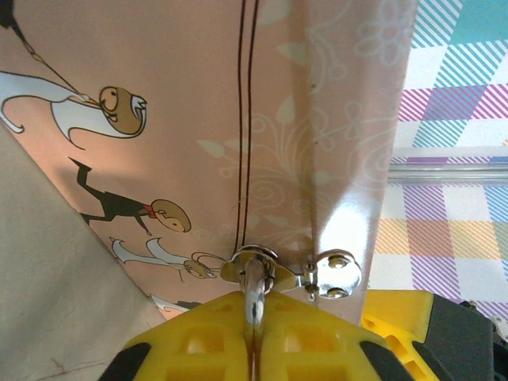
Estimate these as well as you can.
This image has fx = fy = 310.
Distance and direction, both horizontal and vertical, from the gripper's aim to the pink box near column 159, row 119? A rough figure will do.
2 cm to the left, 6 cm up.

Distance and direction, both horizontal and vertical, from the gripper's aim to the small riveted metal plate near column 335, row 274? A rough figure will do.
2 cm to the right, 2 cm up.

What depth would a depth sensor at the camera report for the pink box near column 159, row 119? A rough figure will do.
Approx. 6 cm.

